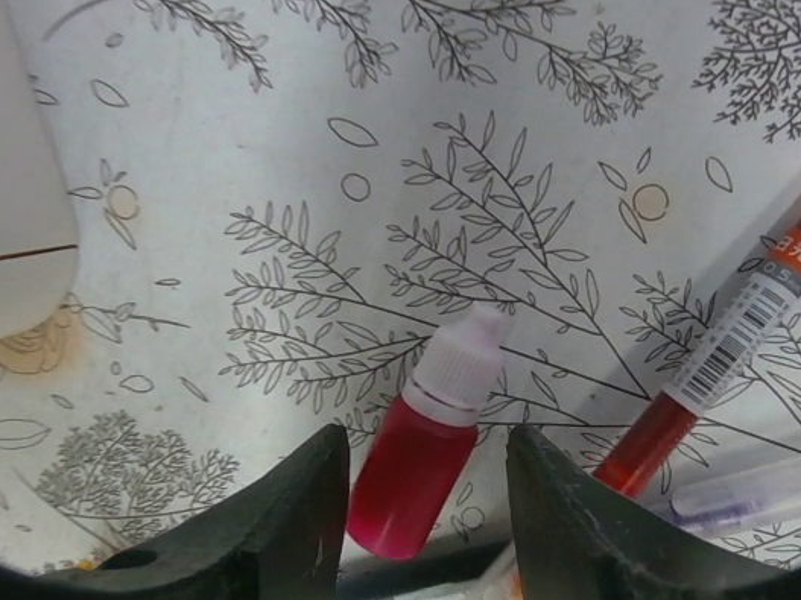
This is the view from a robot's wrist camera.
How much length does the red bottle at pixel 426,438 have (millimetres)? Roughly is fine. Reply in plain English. around 59 mm
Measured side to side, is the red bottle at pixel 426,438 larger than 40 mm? no
